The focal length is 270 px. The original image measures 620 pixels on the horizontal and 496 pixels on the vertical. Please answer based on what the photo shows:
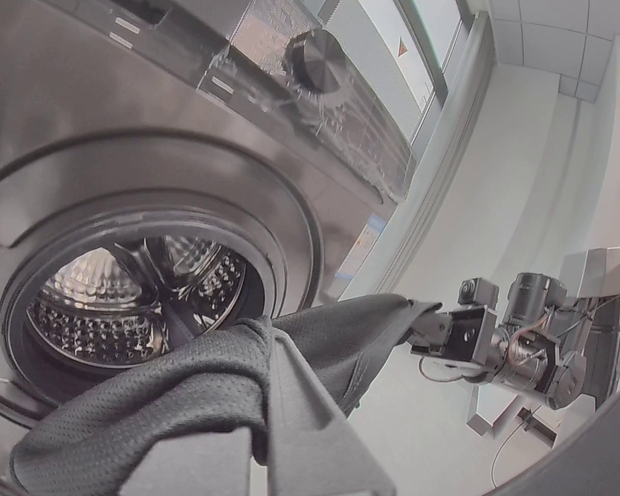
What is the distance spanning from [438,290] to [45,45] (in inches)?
101.96

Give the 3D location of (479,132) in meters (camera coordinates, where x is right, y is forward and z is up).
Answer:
(1.621, 2.142, 0.963)

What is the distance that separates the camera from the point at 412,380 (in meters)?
1.676

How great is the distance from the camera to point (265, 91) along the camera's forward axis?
0.181 meters

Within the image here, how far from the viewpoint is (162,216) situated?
188mm

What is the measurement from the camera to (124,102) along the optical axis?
12.3cm

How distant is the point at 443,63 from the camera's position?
1768 millimetres

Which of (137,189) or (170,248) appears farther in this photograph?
(170,248)

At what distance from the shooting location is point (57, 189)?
0.411 ft

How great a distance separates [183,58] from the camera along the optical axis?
0.426 ft

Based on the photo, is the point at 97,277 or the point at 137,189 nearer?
the point at 137,189

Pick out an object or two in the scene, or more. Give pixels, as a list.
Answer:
- dark fabric (171, 401)

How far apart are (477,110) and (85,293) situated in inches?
114.19

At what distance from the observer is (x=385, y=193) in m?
0.387

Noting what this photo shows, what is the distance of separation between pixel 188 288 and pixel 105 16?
2.027 feet

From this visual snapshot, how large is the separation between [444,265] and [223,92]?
8.072 feet

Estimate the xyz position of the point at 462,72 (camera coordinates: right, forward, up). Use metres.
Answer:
(1.291, 1.709, 1.293)

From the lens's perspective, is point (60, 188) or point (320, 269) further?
point (320, 269)
